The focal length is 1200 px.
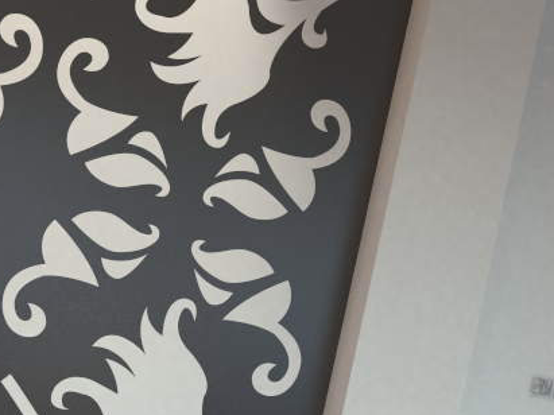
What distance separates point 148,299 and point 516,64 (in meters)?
1.50

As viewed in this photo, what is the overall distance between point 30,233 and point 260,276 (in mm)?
805

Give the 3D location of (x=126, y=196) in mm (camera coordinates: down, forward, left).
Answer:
(-40, 4050, 513)

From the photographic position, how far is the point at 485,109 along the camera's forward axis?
421 cm

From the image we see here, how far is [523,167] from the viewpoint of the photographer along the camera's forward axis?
14.6ft

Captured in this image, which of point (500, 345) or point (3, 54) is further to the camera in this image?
point (500, 345)

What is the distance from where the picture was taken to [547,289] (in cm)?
441

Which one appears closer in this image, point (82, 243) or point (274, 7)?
point (82, 243)

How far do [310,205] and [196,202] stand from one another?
408 mm

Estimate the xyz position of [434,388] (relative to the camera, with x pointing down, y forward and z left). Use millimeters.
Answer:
(610, 4046, -527)

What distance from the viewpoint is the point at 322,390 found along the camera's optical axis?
13.6 feet

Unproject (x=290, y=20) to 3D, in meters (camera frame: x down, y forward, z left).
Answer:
(-0.65, 4.27, -0.04)

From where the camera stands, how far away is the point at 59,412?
153 inches

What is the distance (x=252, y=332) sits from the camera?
4110 mm

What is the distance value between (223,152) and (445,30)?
857mm

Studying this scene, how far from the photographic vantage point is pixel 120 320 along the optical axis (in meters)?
3.99

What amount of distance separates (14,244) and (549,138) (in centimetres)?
197

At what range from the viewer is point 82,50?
13.3 feet

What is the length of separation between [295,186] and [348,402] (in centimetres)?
78

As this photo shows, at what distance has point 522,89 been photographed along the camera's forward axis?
14.0 feet

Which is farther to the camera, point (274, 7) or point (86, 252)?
point (274, 7)
